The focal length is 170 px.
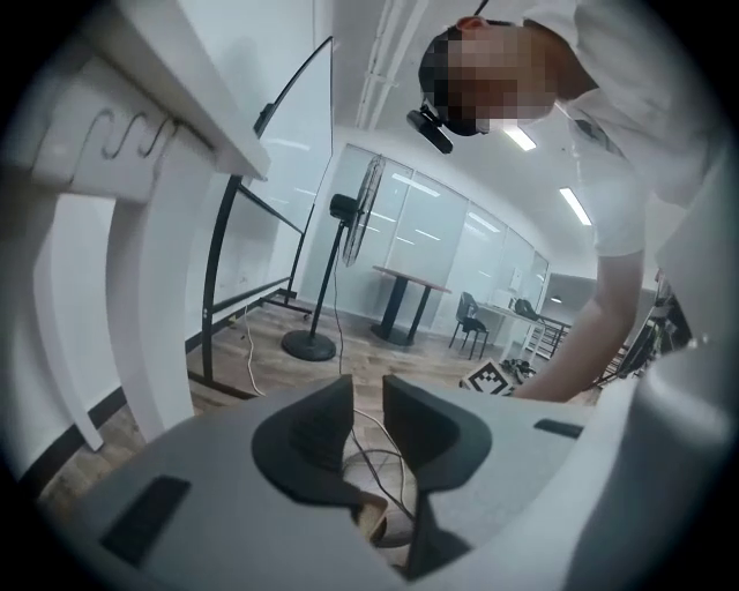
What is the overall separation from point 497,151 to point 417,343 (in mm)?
3902

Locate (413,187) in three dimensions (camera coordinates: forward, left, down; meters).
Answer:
(2.416, -0.725, -1.633)

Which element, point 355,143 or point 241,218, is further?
point 355,143

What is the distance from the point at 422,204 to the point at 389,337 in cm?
206.4

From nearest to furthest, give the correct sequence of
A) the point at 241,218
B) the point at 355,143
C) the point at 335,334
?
the point at 241,218
the point at 335,334
the point at 355,143

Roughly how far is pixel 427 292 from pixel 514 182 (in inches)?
130.26

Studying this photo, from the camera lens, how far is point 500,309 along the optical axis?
239.1 cm

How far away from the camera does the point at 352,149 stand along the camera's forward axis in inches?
84.43

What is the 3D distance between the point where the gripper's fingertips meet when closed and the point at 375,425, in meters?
0.837

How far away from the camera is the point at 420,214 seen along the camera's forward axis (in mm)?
2515

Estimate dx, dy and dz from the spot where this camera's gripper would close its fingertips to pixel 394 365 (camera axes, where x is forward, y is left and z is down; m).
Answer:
(1.272, -0.218, 0.566)

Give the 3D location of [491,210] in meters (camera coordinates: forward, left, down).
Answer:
(2.723, -2.372, -1.562)

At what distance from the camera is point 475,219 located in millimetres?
2699

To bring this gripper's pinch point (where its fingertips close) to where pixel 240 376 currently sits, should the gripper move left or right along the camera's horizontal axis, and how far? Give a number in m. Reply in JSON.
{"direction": "left", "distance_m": 0.654}

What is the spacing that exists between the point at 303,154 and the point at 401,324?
2.589 meters

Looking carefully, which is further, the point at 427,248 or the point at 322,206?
the point at 427,248

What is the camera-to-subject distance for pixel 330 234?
2352 millimetres

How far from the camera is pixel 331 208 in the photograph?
1.076 metres

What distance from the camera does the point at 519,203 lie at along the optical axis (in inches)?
110.34

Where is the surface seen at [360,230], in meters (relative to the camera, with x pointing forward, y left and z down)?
(1.186, 0.047, -0.438)

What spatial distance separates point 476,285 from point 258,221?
11.309 ft

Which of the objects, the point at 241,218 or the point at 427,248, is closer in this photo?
the point at 241,218

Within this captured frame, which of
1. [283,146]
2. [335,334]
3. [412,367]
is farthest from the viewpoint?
[335,334]

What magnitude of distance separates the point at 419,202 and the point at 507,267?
2374 mm

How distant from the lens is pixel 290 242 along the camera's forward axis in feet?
7.098

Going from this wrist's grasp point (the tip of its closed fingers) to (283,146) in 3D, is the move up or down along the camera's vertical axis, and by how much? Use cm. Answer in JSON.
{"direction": "up", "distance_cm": 71.6}

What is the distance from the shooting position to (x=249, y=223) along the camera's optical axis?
3.499 ft
